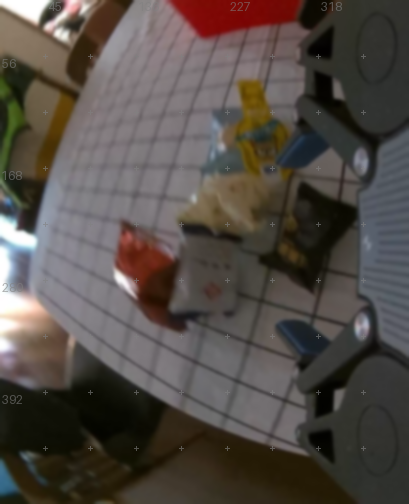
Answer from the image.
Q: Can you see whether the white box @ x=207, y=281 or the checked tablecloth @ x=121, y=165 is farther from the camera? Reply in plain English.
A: Farther: the checked tablecloth
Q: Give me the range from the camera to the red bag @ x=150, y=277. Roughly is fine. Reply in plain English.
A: 22 centimetres or so.
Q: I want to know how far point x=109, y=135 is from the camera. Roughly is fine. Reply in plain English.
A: Close to 41 centimetres.
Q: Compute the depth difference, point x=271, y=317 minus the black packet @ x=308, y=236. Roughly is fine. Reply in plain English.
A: 4 centimetres behind.
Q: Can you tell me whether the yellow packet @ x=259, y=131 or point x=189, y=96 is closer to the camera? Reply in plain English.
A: The yellow packet @ x=259, y=131 is closest.
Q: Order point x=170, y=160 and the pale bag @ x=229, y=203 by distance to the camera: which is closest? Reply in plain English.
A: I'd say the pale bag @ x=229, y=203.
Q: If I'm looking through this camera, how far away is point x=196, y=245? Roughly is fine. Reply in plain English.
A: About 22 centimetres.
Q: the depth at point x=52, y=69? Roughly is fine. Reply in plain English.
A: Maybe 159 centimetres.
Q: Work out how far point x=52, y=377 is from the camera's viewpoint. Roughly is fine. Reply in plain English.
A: Roughly 180 centimetres.
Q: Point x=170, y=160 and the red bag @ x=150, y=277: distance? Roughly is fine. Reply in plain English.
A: It comes to 17 centimetres.
